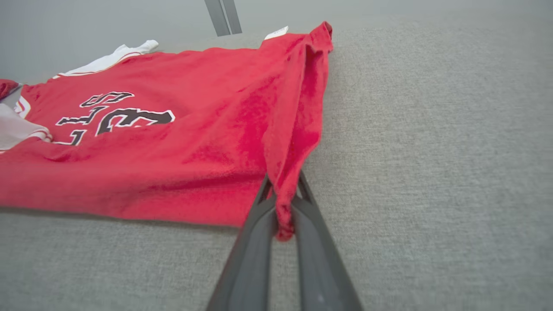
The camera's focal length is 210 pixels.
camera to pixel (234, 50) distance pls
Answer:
274 mm.
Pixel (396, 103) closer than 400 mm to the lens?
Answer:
Yes.
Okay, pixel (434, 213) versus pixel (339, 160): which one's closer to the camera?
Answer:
Pixel (434, 213).
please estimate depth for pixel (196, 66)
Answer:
263 mm.
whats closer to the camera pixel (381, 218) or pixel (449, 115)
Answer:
Pixel (381, 218).
